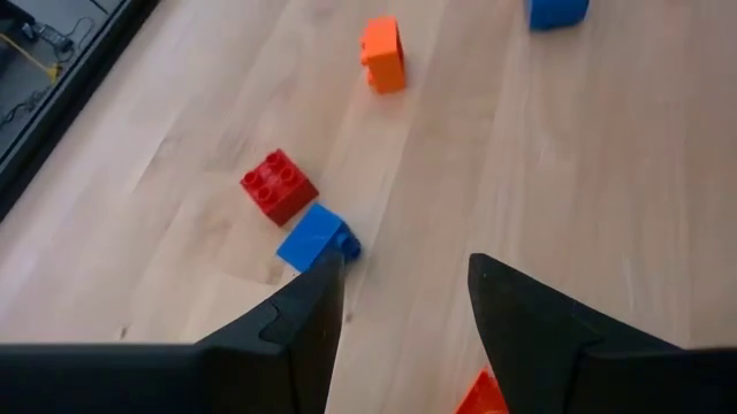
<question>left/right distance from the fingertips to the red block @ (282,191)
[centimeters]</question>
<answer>6.0 centimeters to the left</answer>
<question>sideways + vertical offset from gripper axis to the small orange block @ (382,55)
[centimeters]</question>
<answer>0.4 centimeters to the left / 6.7 centimeters up</answer>
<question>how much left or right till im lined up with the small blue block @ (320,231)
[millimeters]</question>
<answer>34 millimeters to the left</answer>
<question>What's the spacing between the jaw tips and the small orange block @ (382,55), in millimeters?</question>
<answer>158 millimeters</answer>
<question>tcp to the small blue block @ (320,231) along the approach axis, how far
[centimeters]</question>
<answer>6.6 centimeters</answer>
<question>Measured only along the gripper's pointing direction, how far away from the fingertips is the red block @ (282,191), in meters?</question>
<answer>0.103 meters</answer>
